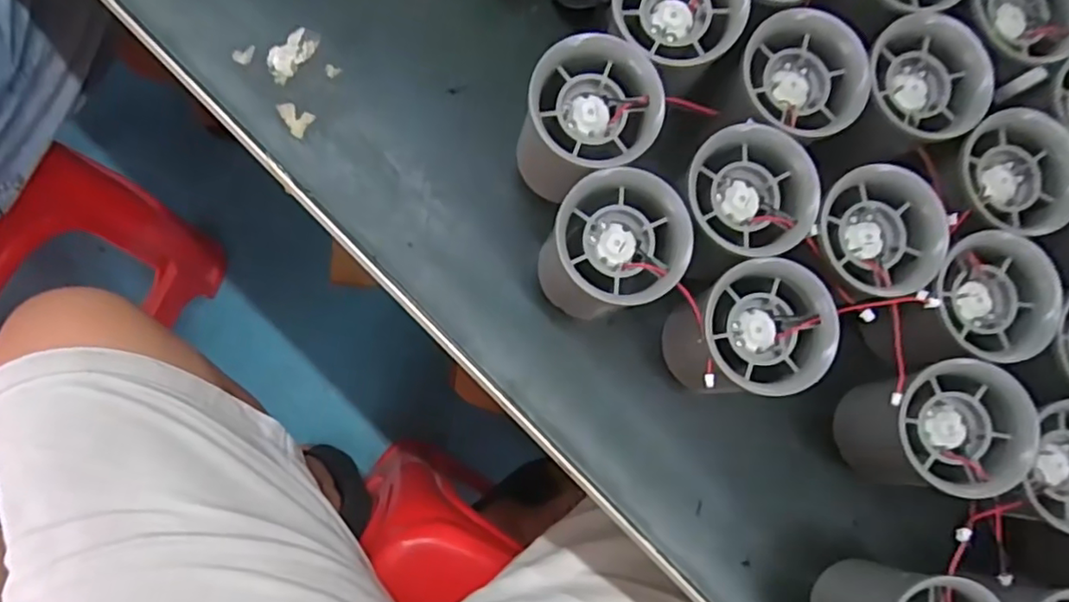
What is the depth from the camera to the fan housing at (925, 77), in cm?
26.6
